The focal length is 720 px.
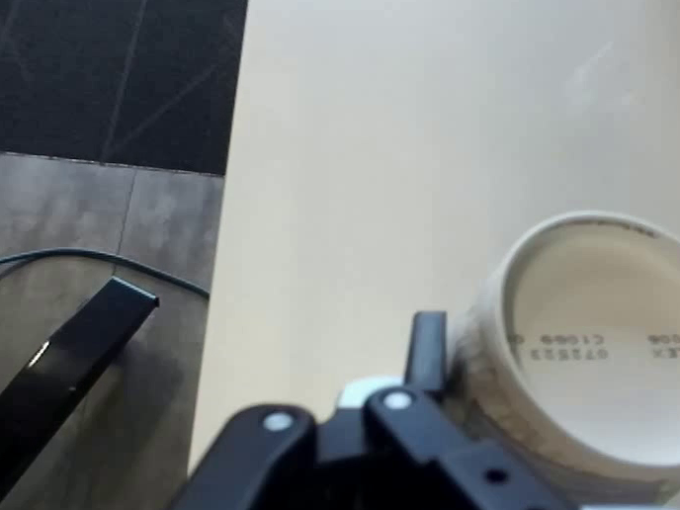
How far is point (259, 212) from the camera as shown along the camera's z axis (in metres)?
0.290

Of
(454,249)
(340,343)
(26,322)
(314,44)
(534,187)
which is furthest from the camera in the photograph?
(26,322)

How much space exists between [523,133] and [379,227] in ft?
0.308

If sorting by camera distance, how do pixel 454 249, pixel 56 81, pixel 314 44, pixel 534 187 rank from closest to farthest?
pixel 454 249 < pixel 534 187 < pixel 314 44 < pixel 56 81

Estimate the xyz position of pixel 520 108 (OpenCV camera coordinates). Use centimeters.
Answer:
(8.7, -7.1, 34.3)

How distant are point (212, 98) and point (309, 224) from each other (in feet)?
4.028

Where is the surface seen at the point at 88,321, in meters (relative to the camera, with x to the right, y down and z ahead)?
(-0.334, 0.091, 1.051)

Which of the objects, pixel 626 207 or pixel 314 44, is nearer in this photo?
pixel 626 207

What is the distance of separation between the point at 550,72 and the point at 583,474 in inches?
10.69

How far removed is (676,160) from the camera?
34.0cm

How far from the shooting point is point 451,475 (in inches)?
3.60

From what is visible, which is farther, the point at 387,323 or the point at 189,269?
the point at 189,269

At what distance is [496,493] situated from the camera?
8.8 centimetres

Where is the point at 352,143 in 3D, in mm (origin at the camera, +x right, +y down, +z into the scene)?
(6, -48, 316)

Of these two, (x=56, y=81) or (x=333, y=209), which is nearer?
(x=333, y=209)

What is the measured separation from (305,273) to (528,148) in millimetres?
126

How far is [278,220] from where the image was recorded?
0.289 meters

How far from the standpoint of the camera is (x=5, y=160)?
4.346 feet

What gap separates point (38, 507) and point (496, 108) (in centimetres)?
93.0

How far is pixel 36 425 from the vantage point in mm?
963

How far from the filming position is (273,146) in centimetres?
30.8

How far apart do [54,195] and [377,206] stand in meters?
1.113

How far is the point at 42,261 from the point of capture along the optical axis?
1233mm
